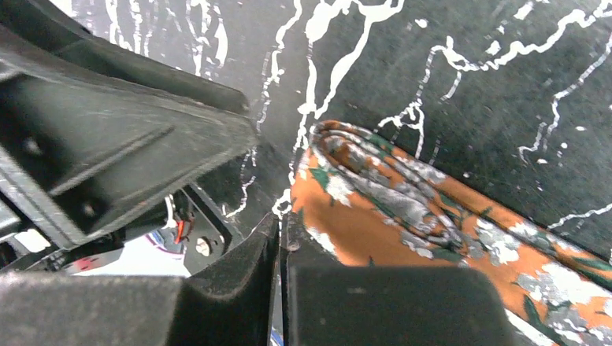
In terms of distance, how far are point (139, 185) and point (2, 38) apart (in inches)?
2.52

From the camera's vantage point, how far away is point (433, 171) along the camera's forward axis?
0.531 feet

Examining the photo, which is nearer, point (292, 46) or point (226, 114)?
point (226, 114)

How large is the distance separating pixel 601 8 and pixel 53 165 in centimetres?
19.5

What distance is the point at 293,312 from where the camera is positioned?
0.041 metres

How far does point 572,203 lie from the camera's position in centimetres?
13.4

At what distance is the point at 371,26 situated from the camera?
6.56 inches

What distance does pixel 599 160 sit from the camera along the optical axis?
4.92 inches

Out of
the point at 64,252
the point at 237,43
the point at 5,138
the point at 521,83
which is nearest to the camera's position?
the point at 5,138

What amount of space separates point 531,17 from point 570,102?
0.112 feet

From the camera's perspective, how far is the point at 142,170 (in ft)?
0.448

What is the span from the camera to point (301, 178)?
0.167m

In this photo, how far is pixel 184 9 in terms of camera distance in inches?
10.17

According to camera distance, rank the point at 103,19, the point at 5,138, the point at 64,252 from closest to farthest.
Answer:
the point at 5,138
the point at 64,252
the point at 103,19

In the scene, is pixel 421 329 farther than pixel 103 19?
No

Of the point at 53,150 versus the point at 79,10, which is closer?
the point at 53,150

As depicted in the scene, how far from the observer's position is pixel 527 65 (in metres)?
0.131

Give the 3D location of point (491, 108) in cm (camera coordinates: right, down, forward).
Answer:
(7.7, -2.7, 14.3)

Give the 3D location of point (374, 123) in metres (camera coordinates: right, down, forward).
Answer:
(0.036, -0.026, 0.180)

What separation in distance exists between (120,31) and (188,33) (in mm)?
124

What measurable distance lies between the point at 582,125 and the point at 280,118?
155 mm

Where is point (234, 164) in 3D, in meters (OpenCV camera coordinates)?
(-0.058, -0.007, 0.273)

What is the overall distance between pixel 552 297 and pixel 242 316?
130 millimetres
